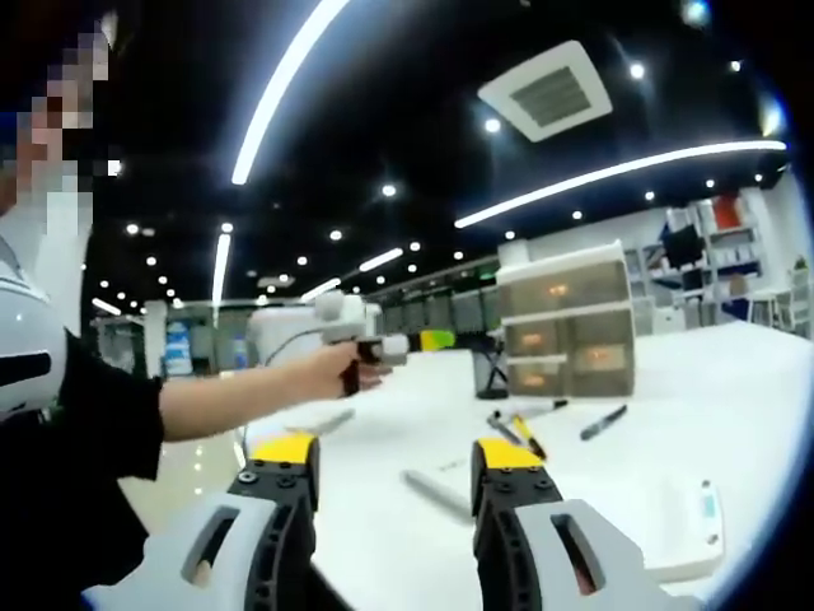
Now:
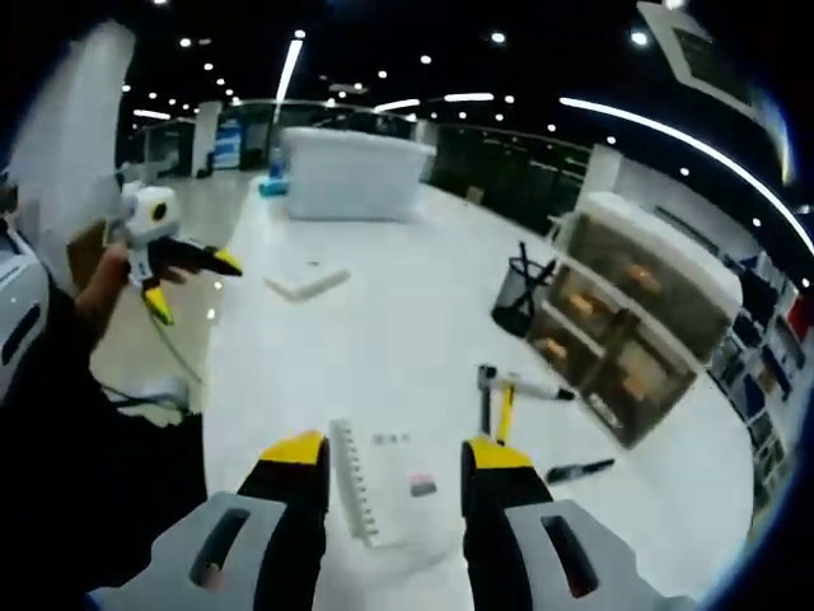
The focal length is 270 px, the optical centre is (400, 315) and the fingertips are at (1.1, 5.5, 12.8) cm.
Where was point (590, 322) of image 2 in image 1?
[544, 345]
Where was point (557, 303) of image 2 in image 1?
[517, 352]
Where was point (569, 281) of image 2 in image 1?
[516, 333]
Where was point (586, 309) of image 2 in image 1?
[537, 340]
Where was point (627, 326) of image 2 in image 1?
[568, 327]
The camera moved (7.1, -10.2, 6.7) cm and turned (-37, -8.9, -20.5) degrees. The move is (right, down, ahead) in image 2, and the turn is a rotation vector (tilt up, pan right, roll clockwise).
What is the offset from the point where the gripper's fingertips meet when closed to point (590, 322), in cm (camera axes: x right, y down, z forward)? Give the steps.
In image 1: (544, 345)
Lens distortion: too large to triangulate
Estimated depth ~ 26.0 cm
Right of the camera ~ 22.4 cm
Down from the camera ~ 0.9 cm
From the fingertips = (right, down, depth) - fingertips = (22.4, 0.9, 26.0) - (1.1, 5.5, 12.8) = (21.3, -4.6, 13.2) cm
Would the fingertips close on that exact spot? no
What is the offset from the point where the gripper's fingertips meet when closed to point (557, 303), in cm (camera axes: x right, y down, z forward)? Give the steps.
In image 1: (517, 352)
Lens distortion: too large to triangulate
Estimated depth ~ 30.1 cm
Right of the camera ~ 20.0 cm
Down from the camera ~ -1.5 cm
From the fingertips = (right, down, depth) - fingertips = (20.0, -1.5, 30.1) - (1.1, 5.5, 12.8) = (18.9, -7.0, 17.3) cm
Would the fingertips close on that exact spot? no
